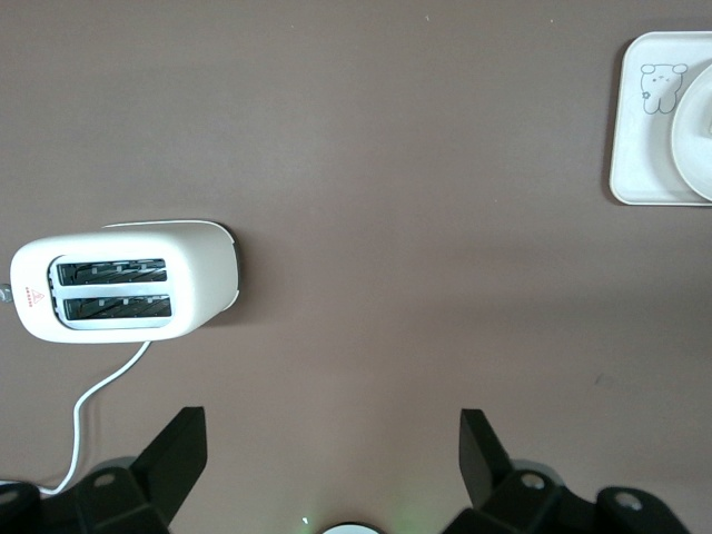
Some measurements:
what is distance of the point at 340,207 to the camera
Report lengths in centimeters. The camera is separated from the point at 340,207 by 61.8 centimeters.
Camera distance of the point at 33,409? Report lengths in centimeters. Measured from the camera, the point at 33,409 is 68.8 centimeters away.
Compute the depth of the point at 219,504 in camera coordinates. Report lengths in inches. Seen from the camera, the point at 219,504 lies at a depth of 27.8 inches.
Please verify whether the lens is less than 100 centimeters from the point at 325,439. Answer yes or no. Yes
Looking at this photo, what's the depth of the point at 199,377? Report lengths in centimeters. The point at 199,377 appears at a camera distance of 67.0 centimeters.
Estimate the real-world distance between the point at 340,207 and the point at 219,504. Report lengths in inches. Measured in 3D, the distance from the point at 340,207 to the point at 219,504 is 20.7 inches.
